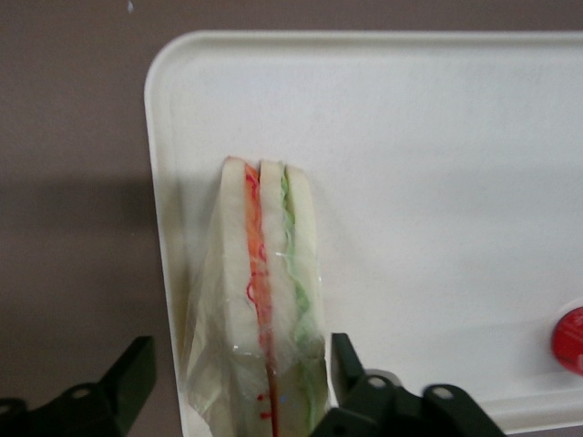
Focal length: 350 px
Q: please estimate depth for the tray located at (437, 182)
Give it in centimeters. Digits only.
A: 22.3
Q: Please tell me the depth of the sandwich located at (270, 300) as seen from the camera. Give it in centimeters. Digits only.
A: 15.1
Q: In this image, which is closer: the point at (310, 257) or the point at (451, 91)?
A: point at (310, 257)
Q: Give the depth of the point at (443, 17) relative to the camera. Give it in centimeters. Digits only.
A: 20.7
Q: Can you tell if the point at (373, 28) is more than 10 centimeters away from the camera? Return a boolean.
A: true
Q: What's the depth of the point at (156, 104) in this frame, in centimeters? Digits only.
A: 19.6
